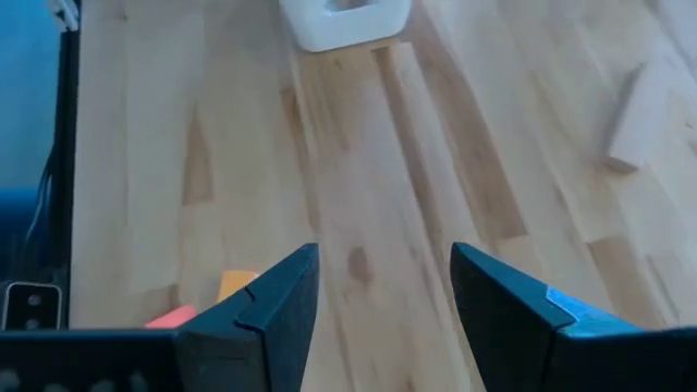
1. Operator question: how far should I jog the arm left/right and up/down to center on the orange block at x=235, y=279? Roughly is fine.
That's 111 millimetres left and 111 millimetres down.
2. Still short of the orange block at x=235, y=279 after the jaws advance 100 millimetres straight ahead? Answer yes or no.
Yes.
